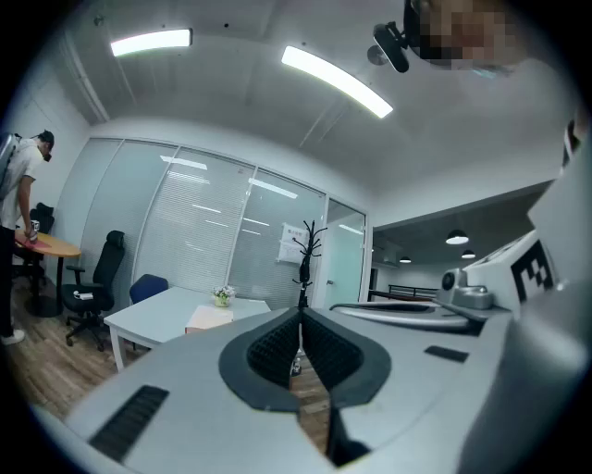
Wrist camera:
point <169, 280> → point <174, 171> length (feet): 4
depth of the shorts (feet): Not in this picture.
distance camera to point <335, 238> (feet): 7
